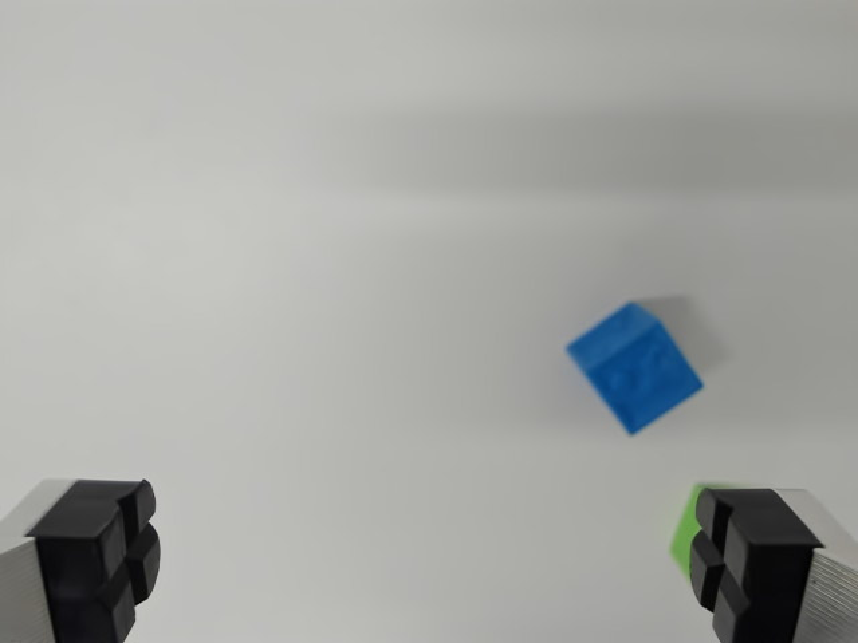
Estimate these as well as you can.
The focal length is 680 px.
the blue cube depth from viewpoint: 0.41 m
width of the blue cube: 0.05 m
